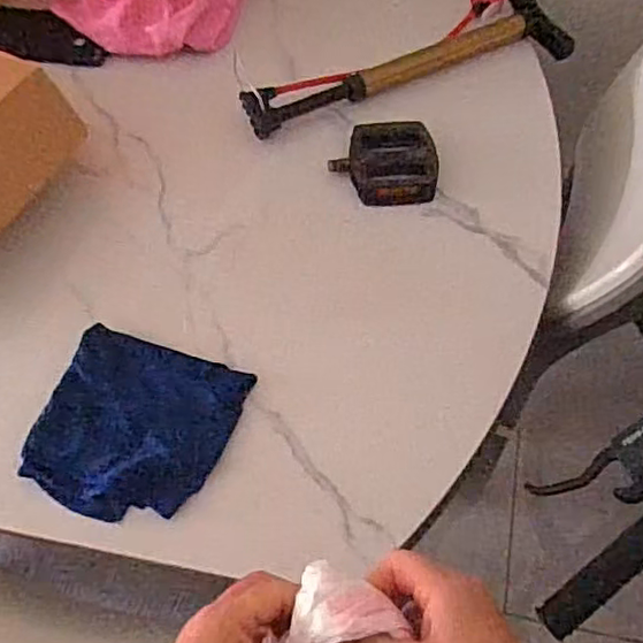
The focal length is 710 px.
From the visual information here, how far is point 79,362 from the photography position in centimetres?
63.9

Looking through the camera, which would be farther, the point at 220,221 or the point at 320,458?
the point at 220,221

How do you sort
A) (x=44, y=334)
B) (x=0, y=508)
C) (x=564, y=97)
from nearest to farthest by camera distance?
(x=0, y=508) → (x=44, y=334) → (x=564, y=97)

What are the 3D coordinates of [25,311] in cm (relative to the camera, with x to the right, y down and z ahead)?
(-28.2, -1.0, 69.0)

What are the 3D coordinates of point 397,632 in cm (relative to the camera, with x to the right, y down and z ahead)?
(4.0, 16.3, 37.6)

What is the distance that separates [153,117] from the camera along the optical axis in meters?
0.808

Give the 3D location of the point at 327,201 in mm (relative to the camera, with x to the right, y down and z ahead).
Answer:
(6, -127, 752)

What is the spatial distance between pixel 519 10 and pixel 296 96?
12.79 inches

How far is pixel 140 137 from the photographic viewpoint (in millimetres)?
791

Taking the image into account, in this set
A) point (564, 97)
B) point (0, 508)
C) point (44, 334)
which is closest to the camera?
point (0, 508)

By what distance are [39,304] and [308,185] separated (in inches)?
11.63

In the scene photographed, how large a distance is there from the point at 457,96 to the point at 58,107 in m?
0.433

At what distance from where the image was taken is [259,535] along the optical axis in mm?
588

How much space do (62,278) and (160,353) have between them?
0.141 meters

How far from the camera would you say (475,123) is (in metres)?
0.794

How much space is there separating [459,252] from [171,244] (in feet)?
0.957

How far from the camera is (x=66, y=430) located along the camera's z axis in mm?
613

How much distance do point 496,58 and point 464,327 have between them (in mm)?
358

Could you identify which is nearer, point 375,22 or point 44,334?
point 44,334

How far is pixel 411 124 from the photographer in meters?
0.773

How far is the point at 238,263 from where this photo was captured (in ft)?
2.343

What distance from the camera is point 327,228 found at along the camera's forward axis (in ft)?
2.423

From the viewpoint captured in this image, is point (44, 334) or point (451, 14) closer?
point (44, 334)
